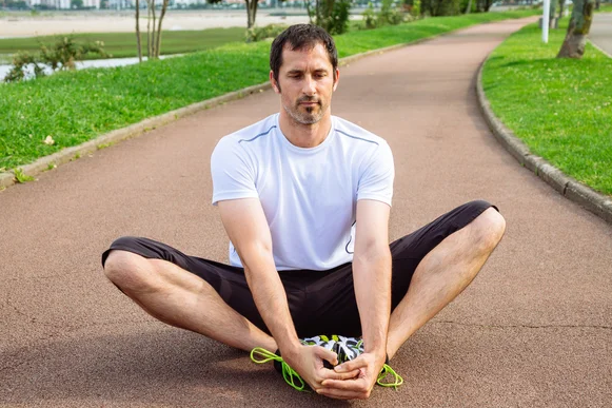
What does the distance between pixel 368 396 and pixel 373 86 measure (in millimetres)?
14102

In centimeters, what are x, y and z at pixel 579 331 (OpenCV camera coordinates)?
(143, 66, 435)

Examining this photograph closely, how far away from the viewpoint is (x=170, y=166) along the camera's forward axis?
9.01 metres

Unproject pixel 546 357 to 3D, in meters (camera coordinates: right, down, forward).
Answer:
(1.15, 0.74, 4.01)

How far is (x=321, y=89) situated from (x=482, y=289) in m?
2.01

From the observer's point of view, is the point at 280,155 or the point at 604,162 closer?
the point at 280,155

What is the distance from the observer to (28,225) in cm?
663

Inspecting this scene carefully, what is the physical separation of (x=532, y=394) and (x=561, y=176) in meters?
4.63

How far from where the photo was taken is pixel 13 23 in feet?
208

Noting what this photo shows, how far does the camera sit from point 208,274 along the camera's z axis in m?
3.90

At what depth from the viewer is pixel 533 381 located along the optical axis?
147 inches

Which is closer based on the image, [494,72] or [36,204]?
[36,204]

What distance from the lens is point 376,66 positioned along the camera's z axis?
21.9 meters

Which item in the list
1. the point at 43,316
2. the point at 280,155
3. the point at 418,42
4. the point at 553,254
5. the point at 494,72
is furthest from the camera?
the point at 418,42

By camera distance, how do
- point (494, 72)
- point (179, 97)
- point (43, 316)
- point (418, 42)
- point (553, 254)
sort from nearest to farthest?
point (43, 316)
point (553, 254)
point (179, 97)
point (494, 72)
point (418, 42)

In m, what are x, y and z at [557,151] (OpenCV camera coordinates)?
(2.65, -0.56, 8.82)

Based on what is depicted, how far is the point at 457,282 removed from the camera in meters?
3.86

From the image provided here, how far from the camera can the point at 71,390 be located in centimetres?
365

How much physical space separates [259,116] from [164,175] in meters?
4.21

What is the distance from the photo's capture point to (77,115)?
424 inches

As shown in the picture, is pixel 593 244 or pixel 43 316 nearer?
pixel 43 316

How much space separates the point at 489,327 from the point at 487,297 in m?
0.51

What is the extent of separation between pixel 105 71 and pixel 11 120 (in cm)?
615
